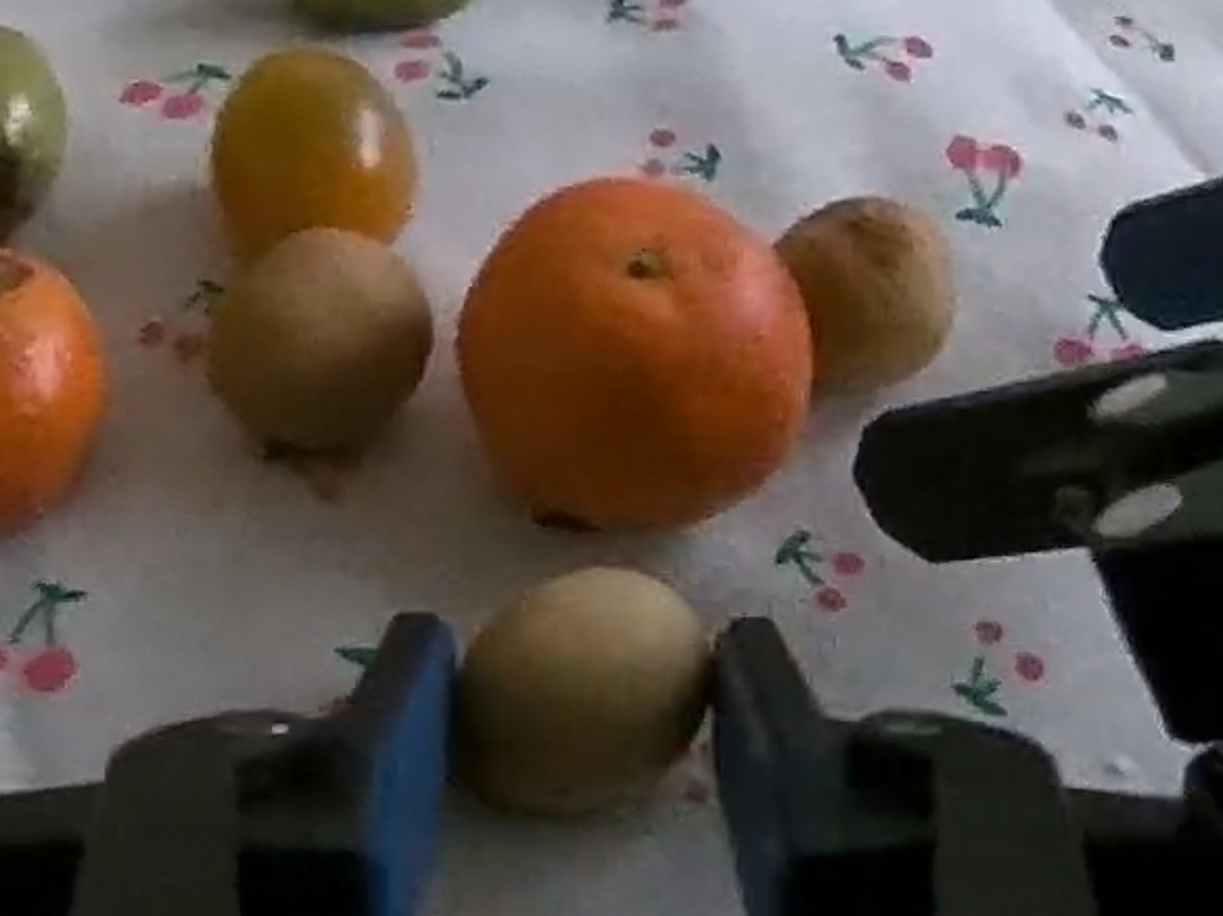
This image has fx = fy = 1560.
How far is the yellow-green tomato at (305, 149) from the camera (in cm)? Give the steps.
Actual size ≈ 2.8 cm
Endpoints: (209, 165), (409, 132)
Apparent size = √((409 - 209)² + (165 - 132)²) = 203 px
Depth = focal length × actual size / apparent size = 1560 × 2.8 / 203 = 21.5 cm
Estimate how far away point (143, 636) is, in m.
0.176
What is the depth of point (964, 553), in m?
0.166
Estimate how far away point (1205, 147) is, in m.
0.258
